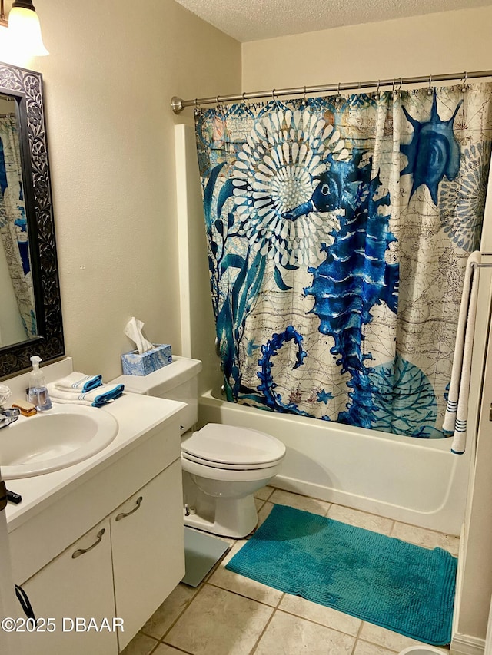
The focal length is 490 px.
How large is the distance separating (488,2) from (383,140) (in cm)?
90

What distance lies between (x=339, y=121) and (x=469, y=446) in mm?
1547

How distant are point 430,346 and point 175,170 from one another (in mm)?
1494

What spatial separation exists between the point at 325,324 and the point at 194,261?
755mm

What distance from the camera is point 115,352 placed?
2158mm

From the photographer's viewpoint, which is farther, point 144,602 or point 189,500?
point 189,500

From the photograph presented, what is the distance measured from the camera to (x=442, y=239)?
2.13 meters

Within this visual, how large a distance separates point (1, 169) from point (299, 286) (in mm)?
1361

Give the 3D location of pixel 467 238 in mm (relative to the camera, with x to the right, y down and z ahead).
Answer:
(940, -378, 2084)

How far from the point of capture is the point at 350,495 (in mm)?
2418

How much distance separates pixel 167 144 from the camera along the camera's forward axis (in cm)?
236

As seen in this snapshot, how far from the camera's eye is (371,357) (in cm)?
233

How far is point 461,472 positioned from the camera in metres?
2.17

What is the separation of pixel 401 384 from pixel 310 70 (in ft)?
5.86

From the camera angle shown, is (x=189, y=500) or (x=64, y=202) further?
(x=189, y=500)

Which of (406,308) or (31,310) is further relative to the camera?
(406,308)

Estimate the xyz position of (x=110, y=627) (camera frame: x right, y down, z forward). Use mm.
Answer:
(-400, 887, 1450)

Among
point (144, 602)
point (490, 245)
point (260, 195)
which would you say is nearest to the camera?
point (144, 602)

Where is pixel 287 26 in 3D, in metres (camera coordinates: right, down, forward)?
(0.22, -1.58, 2.59)

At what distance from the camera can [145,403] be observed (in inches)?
68.2

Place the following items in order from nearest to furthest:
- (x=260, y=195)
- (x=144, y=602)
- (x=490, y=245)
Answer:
(x=144, y=602) → (x=490, y=245) → (x=260, y=195)

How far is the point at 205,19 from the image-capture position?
2479 millimetres

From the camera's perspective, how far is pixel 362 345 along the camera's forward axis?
2.34m
